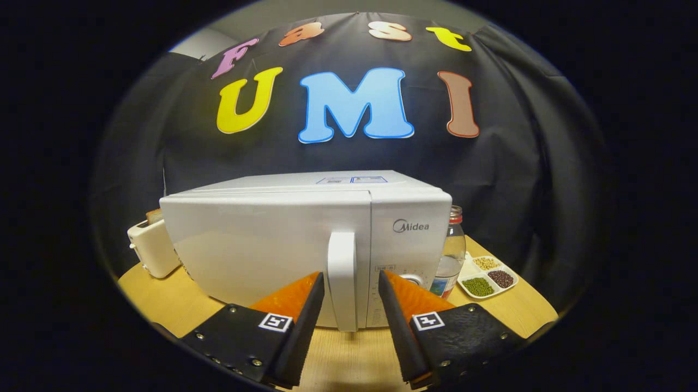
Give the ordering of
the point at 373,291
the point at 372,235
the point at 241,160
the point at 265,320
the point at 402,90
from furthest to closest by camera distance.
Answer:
the point at 241,160 > the point at 402,90 > the point at 373,291 > the point at 372,235 > the point at 265,320

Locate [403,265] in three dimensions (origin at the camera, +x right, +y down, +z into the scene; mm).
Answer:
(43, 63, 144)

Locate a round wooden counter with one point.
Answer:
(349,353)

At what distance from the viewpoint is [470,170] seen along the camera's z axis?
46.9 centimetres

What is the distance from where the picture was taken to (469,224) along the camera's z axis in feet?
1.674

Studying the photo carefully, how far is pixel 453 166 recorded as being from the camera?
0.477m

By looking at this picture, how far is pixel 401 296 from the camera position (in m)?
0.096

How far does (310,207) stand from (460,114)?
1.901ft

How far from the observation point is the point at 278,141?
1.646 ft

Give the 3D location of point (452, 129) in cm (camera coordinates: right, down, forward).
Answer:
(30.3, -25.9, 44.6)

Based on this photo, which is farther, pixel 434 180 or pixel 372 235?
pixel 434 180

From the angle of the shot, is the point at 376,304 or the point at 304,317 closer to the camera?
the point at 304,317

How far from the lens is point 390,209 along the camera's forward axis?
0.126 metres

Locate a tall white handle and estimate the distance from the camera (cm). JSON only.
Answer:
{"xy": [342, 280], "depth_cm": 11.9}

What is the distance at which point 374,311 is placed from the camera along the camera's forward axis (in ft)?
0.542

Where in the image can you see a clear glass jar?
(451, 256)

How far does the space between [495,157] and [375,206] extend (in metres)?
0.575

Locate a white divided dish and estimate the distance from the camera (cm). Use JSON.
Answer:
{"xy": [487, 276], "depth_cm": 26.4}

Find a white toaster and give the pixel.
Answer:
[153,247]

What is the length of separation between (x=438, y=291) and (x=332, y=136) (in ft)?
1.627

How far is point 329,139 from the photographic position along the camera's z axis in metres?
0.491

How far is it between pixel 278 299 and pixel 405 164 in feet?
1.597

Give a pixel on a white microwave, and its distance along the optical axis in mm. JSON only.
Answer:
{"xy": [306, 245], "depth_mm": 134}
